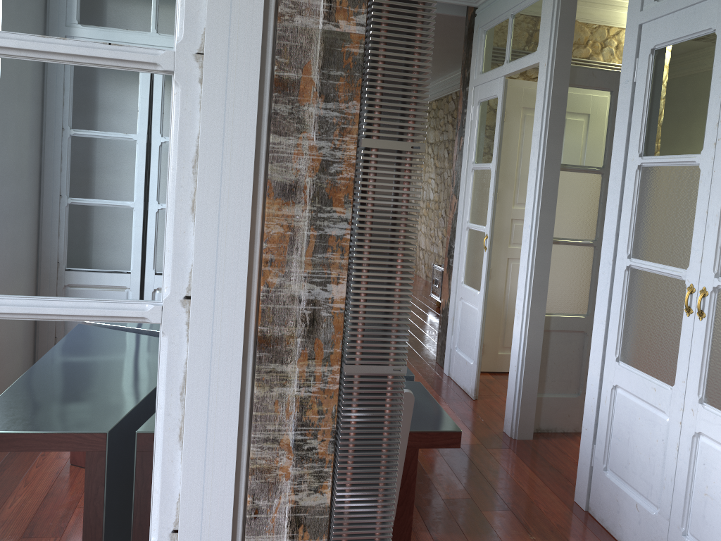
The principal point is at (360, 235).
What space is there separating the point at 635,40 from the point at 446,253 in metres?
2.59

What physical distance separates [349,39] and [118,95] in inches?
15.8

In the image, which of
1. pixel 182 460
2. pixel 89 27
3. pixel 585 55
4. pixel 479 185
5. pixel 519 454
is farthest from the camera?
pixel 585 55

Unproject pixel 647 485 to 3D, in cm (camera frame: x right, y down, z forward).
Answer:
(114, 99, 248)

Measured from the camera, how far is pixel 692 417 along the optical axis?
224cm

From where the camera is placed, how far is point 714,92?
87.8 inches

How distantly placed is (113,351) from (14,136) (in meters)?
0.40

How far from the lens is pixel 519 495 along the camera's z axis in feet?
9.71

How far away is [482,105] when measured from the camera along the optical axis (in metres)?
4.45

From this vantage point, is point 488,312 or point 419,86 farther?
point 488,312

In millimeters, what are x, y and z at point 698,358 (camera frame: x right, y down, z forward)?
(1209, 439, 2232)

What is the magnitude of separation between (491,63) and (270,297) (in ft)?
12.0

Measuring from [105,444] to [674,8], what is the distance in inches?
98.4

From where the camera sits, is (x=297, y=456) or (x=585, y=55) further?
(x=585, y=55)

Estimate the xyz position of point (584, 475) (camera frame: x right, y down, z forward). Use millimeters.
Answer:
(1032, 1105, 2870)

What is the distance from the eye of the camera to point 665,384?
7.93 ft

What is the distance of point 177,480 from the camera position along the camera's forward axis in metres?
1.11

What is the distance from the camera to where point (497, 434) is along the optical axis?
3.68 meters

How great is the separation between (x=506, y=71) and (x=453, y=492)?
255 centimetres

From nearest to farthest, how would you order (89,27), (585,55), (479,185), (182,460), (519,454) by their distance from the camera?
(89,27)
(182,460)
(519,454)
(479,185)
(585,55)

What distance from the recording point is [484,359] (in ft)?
16.1

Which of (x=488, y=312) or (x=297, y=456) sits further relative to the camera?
(x=488, y=312)

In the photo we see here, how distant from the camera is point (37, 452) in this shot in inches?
42.5
